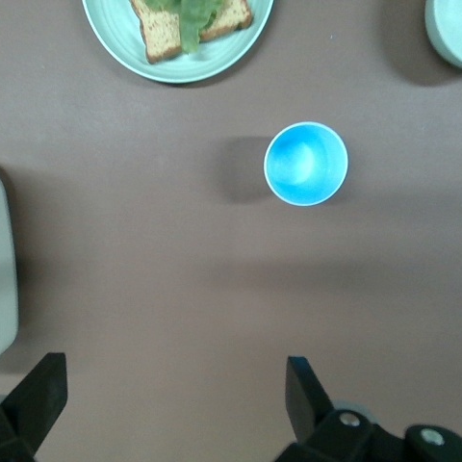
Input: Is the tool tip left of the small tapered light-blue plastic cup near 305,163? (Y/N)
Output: Y
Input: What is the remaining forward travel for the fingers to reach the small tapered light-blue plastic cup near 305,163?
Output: 27.0 cm
